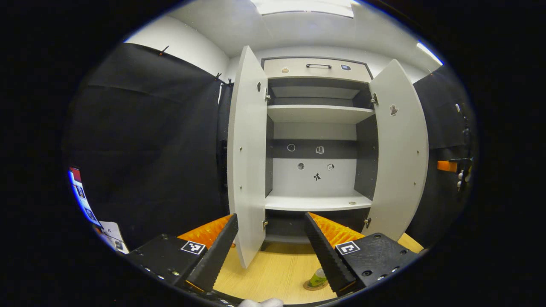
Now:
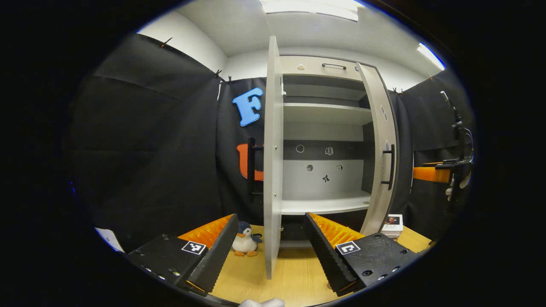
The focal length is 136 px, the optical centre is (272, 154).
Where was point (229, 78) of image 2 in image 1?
[229, 81]
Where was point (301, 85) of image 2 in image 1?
[289, 87]
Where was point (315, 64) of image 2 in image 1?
[299, 66]
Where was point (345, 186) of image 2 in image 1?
[337, 184]
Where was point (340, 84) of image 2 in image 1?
[328, 84]
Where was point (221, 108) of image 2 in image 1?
[221, 110]
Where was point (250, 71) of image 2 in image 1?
hidden
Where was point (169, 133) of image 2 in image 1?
[172, 134]
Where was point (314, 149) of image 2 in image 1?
[305, 147]
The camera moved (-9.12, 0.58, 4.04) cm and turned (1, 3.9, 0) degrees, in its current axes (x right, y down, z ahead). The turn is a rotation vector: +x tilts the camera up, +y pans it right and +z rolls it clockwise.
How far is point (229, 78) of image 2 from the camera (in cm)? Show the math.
In image 1: (229, 81)
Lens distortion: too large to triangulate
Depth by eye ≈ 102.4 cm
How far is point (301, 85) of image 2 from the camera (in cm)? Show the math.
In image 1: (289, 87)
Lens distortion: too large to triangulate
Depth by eye ≈ 54.4 cm
